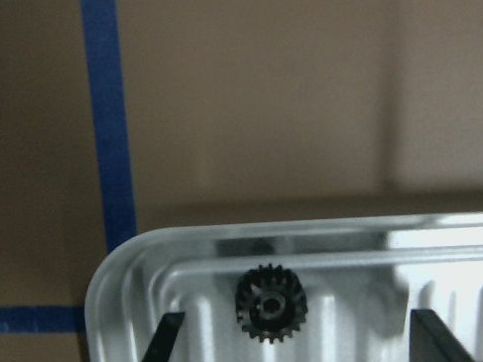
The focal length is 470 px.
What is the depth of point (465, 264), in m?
0.150
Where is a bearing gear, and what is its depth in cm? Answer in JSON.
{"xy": [270, 294], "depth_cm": 13.9}
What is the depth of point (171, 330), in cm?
13.8
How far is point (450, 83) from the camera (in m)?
0.139
